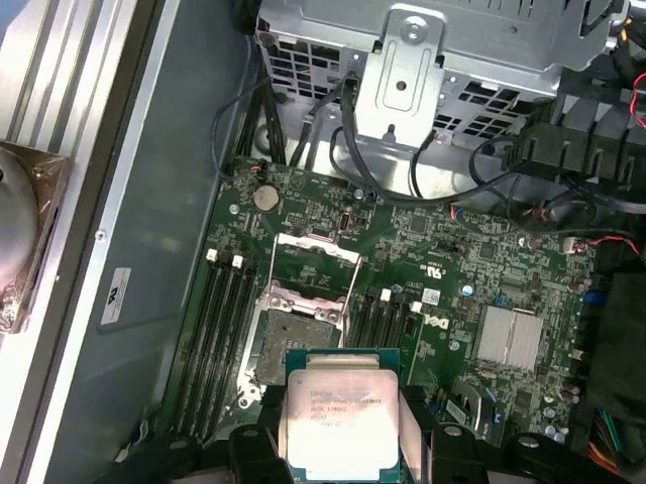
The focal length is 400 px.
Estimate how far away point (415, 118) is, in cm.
24.2
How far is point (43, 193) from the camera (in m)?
0.339
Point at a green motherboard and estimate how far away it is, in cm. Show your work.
Location: (478, 310)
Edges: (191, 291), (568, 377)
Size in pixels = sqrt((568 - 191)**2 + (377 - 291)**2) = 387 px
Real size ~ 30.2 cm
Distance from the camera = focal length * real size / size in pixels = 400 * 30.2 / 387 = 31.2 cm
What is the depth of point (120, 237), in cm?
18.5
